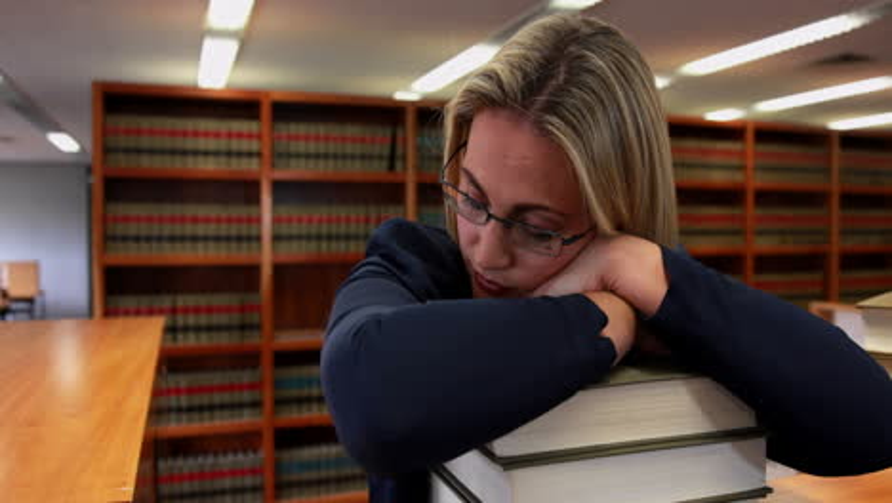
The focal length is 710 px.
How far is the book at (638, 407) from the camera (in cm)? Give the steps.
Edge pixels: (489, 445), (751, 410)
Physical size ≈ 19.1 cm
Size in pixels = √((751 − 489)² + (445 − 410)²) = 264 px
Distance = focal length × physical size / size in pixels = 710 × 19.1 / 264 = 51.4 cm
